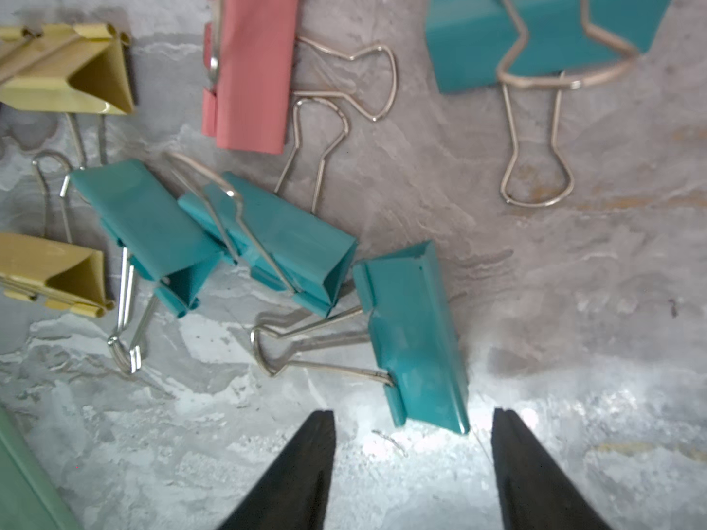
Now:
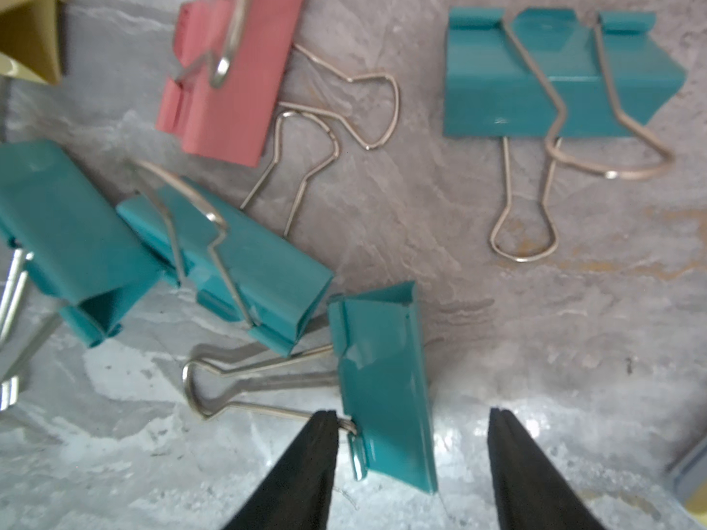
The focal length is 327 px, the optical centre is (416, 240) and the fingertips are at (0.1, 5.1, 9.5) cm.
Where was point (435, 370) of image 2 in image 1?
[462, 324]
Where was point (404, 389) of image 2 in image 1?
[429, 341]
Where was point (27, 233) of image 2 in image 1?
[125, 232]
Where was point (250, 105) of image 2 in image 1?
[267, 98]
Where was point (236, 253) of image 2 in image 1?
[267, 227]
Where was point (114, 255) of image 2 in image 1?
[182, 241]
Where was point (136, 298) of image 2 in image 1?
[205, 276]
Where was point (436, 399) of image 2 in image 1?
[466, 352]
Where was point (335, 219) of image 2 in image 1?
[354, 190]
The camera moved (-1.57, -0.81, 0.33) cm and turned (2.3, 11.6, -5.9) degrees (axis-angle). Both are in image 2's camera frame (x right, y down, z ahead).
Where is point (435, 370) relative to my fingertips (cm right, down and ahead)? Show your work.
Same point in image 1: (462, 324)
Lens distortion: small
Corrected for the turn = (462, 324) rotated by (-2.3, -11.6, 5.9) degrees = (386, 339)
Parallax in x = 386 - 435 = -49 px
Pixels from centre = 386 - 416 = -30 px
Depth = (focal length × move right - pixels from centre × move ahead) / parallax = (327 × (-1.57) - (-30) × 0.33) / (-49) = (-513.39 - (-9.9)) / (-49) = -503.49 / (-49) = 10.3 cm
Right of the camera ≈ 0.6 cm
Down from the camera ≈ 3.8 cm
From the fingertips = (right, down, depth) - fingertips = (0.6, 3.8, 10.3) - (0.1, 5.1, 9.5) = (0.5, -1.3, 0.8) cm
Between the fingers? maybe
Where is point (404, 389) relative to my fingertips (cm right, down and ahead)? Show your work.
Same point in image 1: (429, 341)
Lens distortion: small
Corrected for the turn = (429, 341) rotated by (-2.3, -11.6, 5.9) degrees = (351, 355)
Parallax in x = 351 - 404 = -53 px
Pixels from centre = 351 - 416 = -65 px
Depth = (focal length × move right - pixels from centre × move ahead) / parallax = (327 × (-1.57) - (-65) × 0.33) / (-53) = (-513.39 - (-21.45)) / (-53) = -491.94 / (-53) = 9.3 cm
Right of the camera ≈ -0.3 cm
Down from the camera ≈ 3.9 cm
From the fingertips = (right, down, depth) - fingertips = (-0.3, 3.9, 9.3) - (0.1, 5.1, 9.5) = (-0.4, -1.2, -0.2) cm
Between the fingers? maybe
